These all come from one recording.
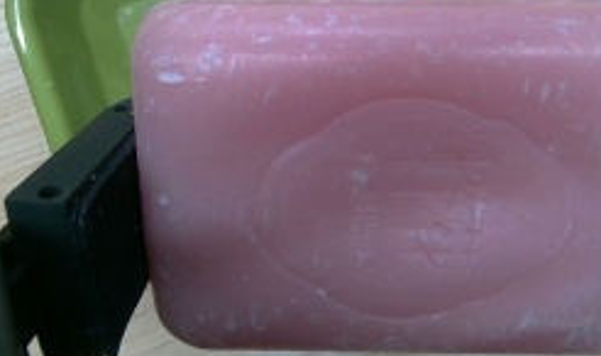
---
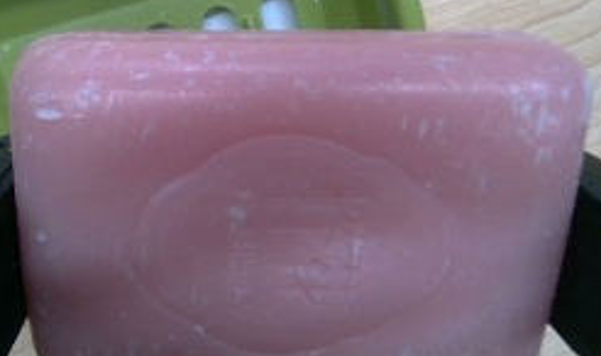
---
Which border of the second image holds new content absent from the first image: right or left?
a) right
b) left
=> a)
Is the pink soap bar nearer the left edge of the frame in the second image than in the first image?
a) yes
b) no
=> a)
